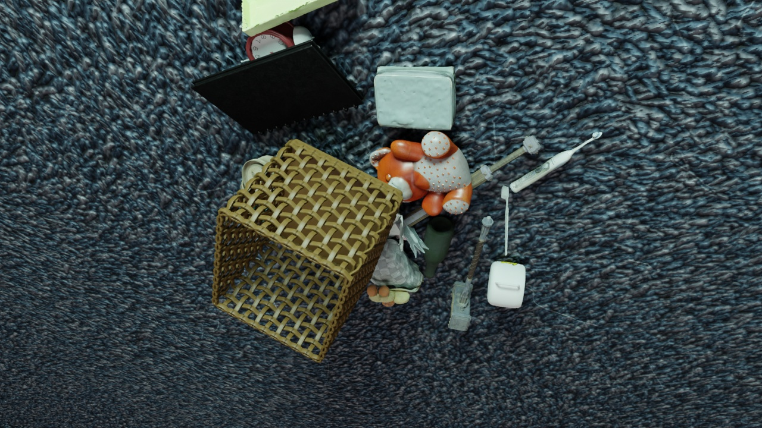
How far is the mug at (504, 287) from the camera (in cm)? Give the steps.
Opposite edges: (507, 261), (507, 308)
True size parallel to the image plane ≈ 9.7 cm
Size in the image = 308 − 261 = 47 px
Focal length ≈ 550 px
Depth = focal length × true size ÷ size in the image = 550 × 9.7 ÷ 47 = 113.5 cm
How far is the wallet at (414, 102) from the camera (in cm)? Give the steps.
Opposite edges: (374, 98), (455, 98)
True size parallel to the image plane ≈ 13.0 cm
Size in the image = 455 − 374 = 81 px
Depth = focal length × true size ÷ size in the image = 550 × 13.0 ÷ 81 = 88.3 cm
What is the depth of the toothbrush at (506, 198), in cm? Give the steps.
Opposite edges: (505, 185), (505, 255)
True size parallel to the image plane ≈ 12.3 cm
Size in the image = 255 − 185 = 70 px
Depth = focal length × true size ÷ size in the image = 550 × 12.3 ÷ 70 = 96.6 cm
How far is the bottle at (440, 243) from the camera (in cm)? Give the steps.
Opposite edges: (444, 215), (425, 276)
True size parallel to the image plane ≈ 13.4 cm
Size in the image = √((444 − 425)² + (276 − 215)²) = 64 px
Depth = focal length × true size ÷ size in the image = 550 × 13.4 ÷ 64 = 115.2 cm
